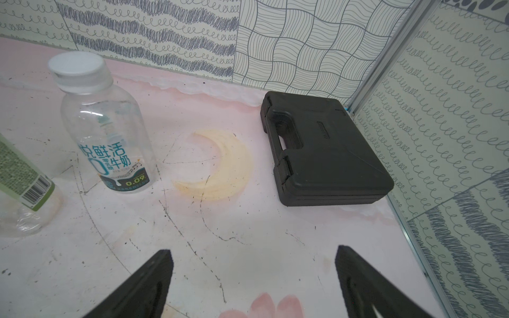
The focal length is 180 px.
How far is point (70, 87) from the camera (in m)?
0.153
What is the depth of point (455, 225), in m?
0.307
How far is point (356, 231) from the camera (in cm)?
29.5
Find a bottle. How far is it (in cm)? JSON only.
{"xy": [99, 110], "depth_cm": 17.2}
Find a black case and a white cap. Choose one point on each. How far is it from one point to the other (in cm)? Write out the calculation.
Black case: pixel (329, 170), depth ≈ 27.8 cm
White cap: pixel (82, 75), depth ≈ 15.0 cm
Offset across the image ≈ 27.8 cm
Depth offset = 27.8 - 15.0 = 12.8 cm
Total distance = √(offset across the image² + depth offset²) = √(27.8² + 12.8²) = 30.6 cm
